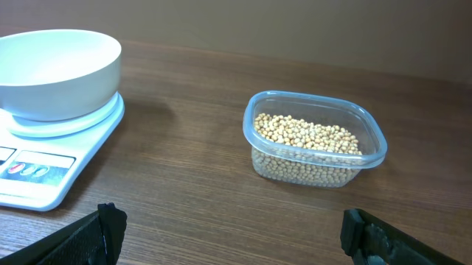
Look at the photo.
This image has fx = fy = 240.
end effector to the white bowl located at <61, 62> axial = 30.0 centimeters.
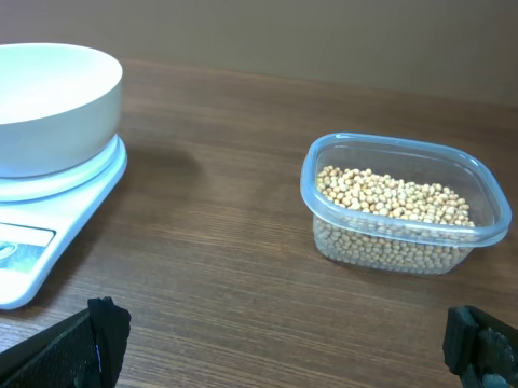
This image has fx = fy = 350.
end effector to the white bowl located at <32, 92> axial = 30.0 centimeters.
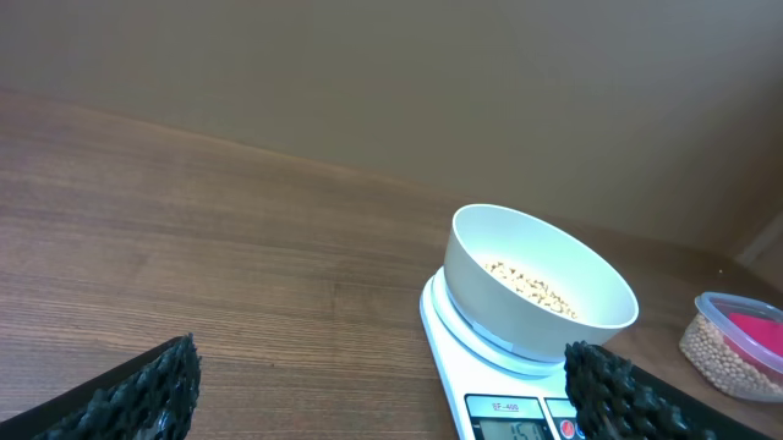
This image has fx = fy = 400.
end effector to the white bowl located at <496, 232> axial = 30.3 centimeters.
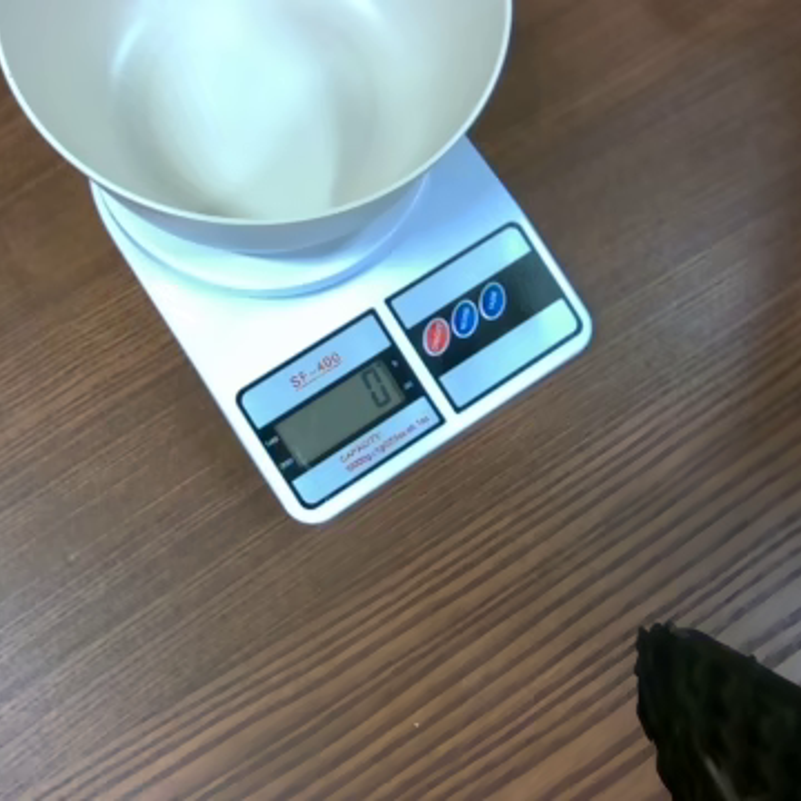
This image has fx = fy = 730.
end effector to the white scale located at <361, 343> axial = 20.4 centimeters.
